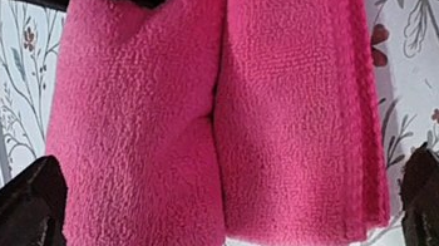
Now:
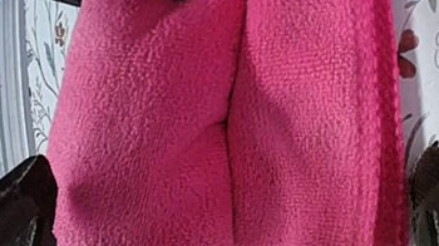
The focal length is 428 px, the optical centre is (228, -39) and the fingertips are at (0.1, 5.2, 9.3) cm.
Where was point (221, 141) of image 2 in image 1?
[207, 132]
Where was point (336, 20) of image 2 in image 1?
[316, 18]
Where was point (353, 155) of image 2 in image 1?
[337, 136]
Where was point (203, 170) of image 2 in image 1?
[192, 160]
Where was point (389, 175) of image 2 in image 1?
[369, 153]
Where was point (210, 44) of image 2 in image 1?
[190, 44]
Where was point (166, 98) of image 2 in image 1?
[154, 96]
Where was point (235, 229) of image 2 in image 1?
[227, 213]
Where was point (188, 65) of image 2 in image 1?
[172, 65]
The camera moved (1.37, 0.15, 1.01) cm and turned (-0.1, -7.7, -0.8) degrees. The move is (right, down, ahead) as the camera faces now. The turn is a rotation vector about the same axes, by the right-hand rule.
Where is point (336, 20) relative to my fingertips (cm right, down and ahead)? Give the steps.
Match in image 1: (316, 18)
Lens distortion: small
Corrected for the turn = (316, 18) rotated by (0.1, 7.7, 0.8) degrees = (377, 21)
Disparity in x = 377 − 336 = 41 px
Pixels from centre = 377 − 228 = 149 px
Depth = (focal length × move right − pixels from centre × move ahead) / disparity = (428 × 1.37 − 149 × 1.01) / 41 = (586.36 − 150.49) / 41 = 435.87 / 41 = 10.6 cm
Right of the camera = (x − centre x) × depth / focal length = (336 − 228) × 10.6 / 428 = 2.7 cm
Down from the camera = (y − centre y) × depth / focal length = (20 − (-39)) × 10.6 / 428 = 1.5 cm
Offset = (right, down, depth) − fingertips = (2.7, 1.5, 10.6) − (0.1, 5.2, 9.3) = (2.6, -3.7, 1.3) cm
Is that point where the fingertips would close? no
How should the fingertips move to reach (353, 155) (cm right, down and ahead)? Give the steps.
Match in image 1: (337, 136)
Lens distortion: large, but it has little effect on this depth
Corrected for the turn = (337, 136) rotated by (0.1, 7.7, 0.8) degrees = (398, 145)
Disparity in x = 398 − 353 = 45 px
Pixels from centre = 398 − 228 = 170 px
Depth = (focal length × move right − pixels from centre × move ahead) / disparity = (428 × 1.37 − 170 × 1.01) / 45 = (586.36 − 171.7) / 45 = 414.66 / 45 = 9.2 cm
Right of the camera ≈ 3.0 cm
Down from the camera ≈ 4.6 cm
Offset = (right, down, depth) − fingertips = (3.0, 4.6, 9.2) − (0.1, 5.2, 9.3) = (2.9, -0.6, -0.1) cm
Is that point where the fingertips would close? maybe
